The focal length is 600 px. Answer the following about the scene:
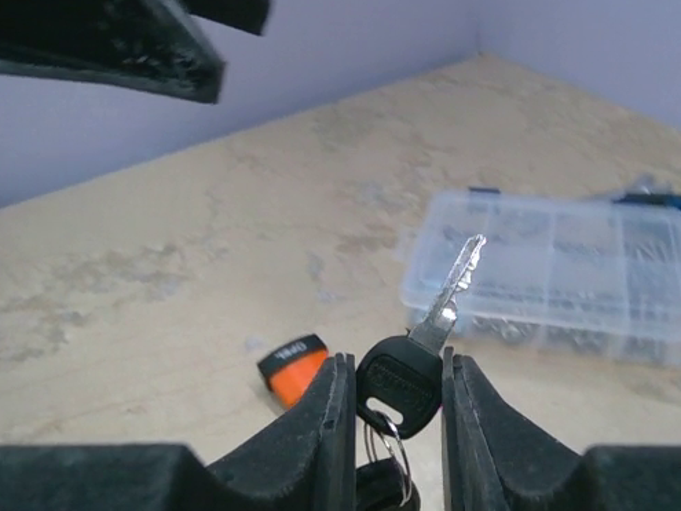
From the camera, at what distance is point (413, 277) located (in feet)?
1.369

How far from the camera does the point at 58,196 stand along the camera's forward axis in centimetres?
65.5

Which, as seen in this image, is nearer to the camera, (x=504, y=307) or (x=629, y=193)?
(x=504, y=307)

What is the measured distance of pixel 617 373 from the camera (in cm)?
38.0

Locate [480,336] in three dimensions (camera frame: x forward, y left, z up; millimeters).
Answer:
(416, -100, -57)

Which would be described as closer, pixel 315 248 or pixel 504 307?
pixel 504 307

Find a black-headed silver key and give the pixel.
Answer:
(401, 383)

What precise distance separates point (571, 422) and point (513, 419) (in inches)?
12.13

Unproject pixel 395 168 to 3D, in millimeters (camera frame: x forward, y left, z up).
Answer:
(624, -59, 91)

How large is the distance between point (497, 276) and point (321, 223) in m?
0.198

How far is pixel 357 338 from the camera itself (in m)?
0.438

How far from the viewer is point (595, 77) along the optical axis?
2.328 feet

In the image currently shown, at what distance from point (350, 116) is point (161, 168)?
0.227m

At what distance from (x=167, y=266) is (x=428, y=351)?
439 millimetres

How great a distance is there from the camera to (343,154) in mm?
658

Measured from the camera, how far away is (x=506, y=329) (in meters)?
0.405

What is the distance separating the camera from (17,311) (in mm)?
511

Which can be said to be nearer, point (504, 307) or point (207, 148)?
point (504, 307)
